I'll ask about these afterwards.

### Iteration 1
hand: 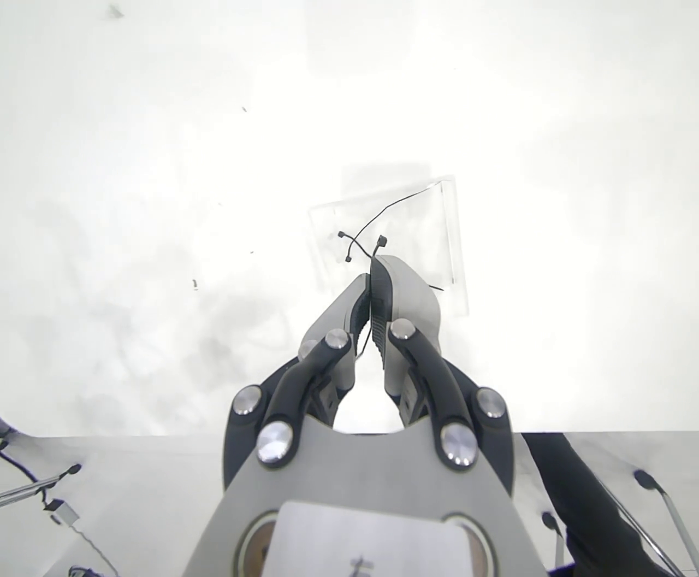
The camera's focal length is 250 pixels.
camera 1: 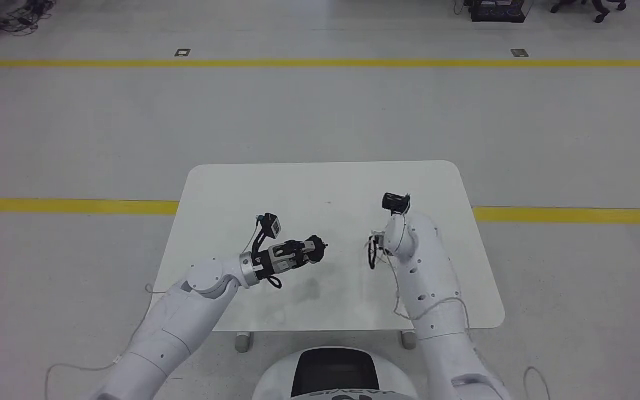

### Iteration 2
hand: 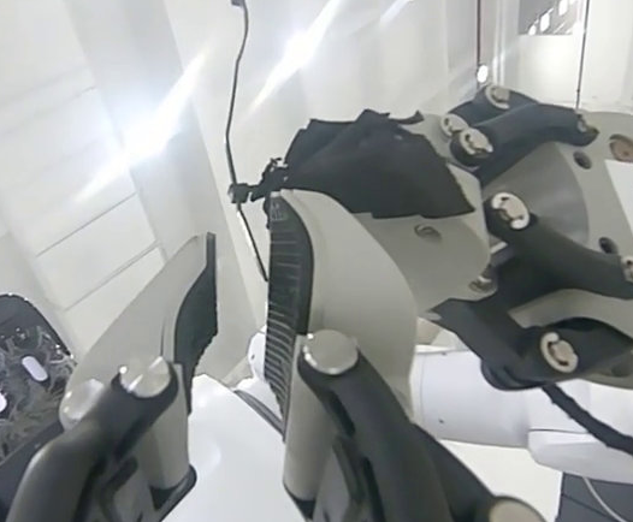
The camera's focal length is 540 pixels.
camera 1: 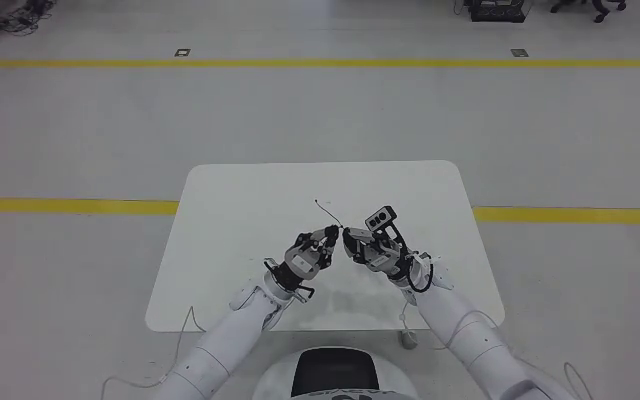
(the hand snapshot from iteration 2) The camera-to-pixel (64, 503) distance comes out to 6.8cm.
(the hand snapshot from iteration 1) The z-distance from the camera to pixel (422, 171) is 17.5cm.
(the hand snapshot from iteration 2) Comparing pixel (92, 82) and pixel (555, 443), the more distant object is pixel (92, 82).
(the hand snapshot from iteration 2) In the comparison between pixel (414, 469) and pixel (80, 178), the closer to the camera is pixel (414, 469).
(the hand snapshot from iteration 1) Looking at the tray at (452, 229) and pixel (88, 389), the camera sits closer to the tray at (452, 229).
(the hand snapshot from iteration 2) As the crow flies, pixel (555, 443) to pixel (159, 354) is 50.3cm.
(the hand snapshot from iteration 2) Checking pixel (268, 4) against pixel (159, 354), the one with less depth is pixel (159, 354).
